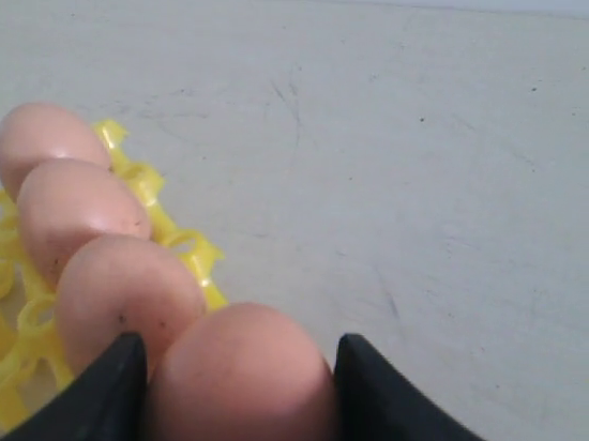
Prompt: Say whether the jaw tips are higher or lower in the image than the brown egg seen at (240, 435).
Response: higher

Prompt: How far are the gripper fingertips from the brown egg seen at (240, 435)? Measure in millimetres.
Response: 32

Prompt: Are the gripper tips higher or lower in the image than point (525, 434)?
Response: higher

